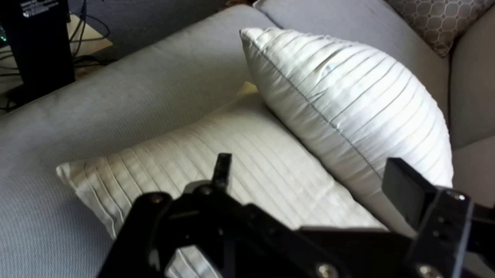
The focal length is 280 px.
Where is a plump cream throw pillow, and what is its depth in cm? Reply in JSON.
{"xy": [348, 108], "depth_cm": 28.9}
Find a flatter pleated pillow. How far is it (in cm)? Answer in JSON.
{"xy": [262, 166], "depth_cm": 27.8}
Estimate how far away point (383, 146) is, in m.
0.289
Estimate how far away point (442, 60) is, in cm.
99.2
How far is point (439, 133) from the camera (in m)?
0.307
